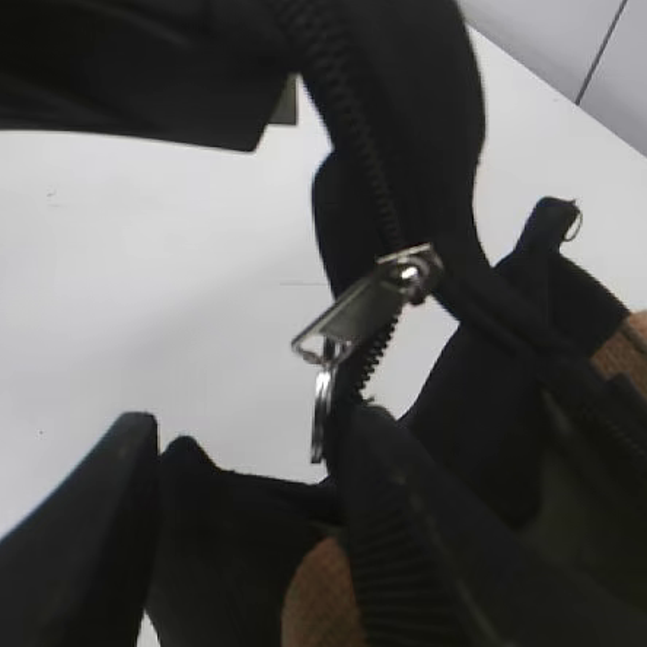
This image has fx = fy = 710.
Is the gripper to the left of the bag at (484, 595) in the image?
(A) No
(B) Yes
(B)

